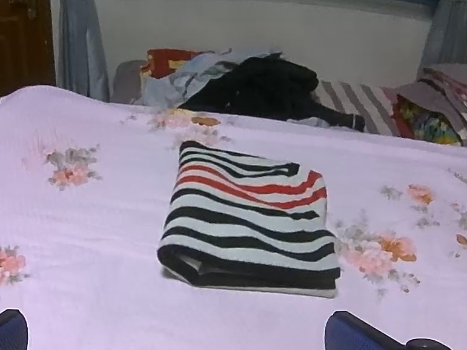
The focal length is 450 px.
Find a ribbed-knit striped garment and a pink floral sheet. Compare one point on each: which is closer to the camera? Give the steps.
Ribbed-knit striped garment: pixel (246, 220), depth ~ 56.0 cm
Pink floral sheet: pixel (42, 217), depth ~ 62.4 cm
Compare the depths: 56.0 < 62.4
Closer: ribbed-knit striped garment
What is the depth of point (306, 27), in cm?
206.3
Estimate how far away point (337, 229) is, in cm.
62.4
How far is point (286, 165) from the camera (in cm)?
70.9
